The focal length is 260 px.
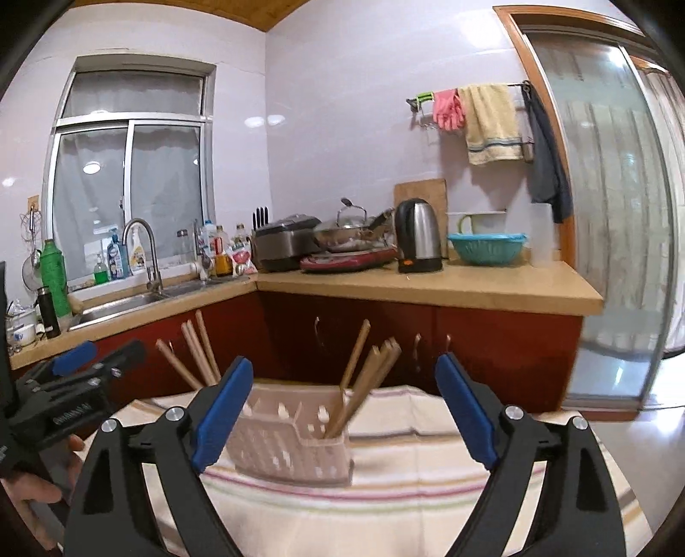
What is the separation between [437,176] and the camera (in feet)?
3.400

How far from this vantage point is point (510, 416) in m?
0.069

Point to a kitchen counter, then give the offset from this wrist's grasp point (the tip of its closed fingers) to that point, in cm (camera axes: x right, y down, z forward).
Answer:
(428,286), offset (20.4, -4.2, 48.6)

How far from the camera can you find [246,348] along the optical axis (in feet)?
3.280

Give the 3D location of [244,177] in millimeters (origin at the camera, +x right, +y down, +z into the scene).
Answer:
(-654, -738, 1546)

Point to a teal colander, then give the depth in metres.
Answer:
(485,246), 0.736 metres

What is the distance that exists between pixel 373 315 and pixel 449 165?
0.769 m

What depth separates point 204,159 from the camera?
1398 millimetres

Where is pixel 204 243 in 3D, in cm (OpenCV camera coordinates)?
(-75.2, -24.5, 126.4)

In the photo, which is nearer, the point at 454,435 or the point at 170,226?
the point at 454,435

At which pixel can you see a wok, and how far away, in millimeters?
(346, 234), 961 millimeters

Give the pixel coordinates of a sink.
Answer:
(123,306)

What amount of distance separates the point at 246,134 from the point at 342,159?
78.0cm

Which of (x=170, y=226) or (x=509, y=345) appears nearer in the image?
(x=509, y=345)

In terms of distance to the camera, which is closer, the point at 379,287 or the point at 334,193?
the point at 379,287

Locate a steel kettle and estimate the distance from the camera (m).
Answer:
(417, 236), 0.750 m

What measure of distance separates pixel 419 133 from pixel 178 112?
5.247 ft

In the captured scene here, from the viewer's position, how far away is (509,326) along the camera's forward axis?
1.629 feet

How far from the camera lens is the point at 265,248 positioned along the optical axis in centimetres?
113.5

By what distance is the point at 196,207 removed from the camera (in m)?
1.458

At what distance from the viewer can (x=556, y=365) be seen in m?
0.435

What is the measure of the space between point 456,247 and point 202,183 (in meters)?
1.534
